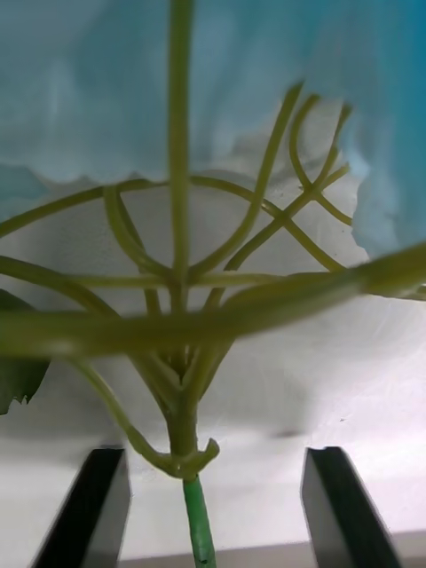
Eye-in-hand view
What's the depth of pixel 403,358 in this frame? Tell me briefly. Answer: Estimated at 10.6 cm.
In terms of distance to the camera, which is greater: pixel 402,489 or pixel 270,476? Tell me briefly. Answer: Probably pixel 402,489.
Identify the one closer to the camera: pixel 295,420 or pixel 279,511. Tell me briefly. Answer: Closer: pixel 295,420
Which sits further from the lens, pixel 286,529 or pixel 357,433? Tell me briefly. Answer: Pixel 286,529, I'd say.
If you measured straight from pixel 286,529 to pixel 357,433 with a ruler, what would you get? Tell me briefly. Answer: ~5.9 cm
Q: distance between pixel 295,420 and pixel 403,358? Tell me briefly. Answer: Straight line: 3.8 cm.
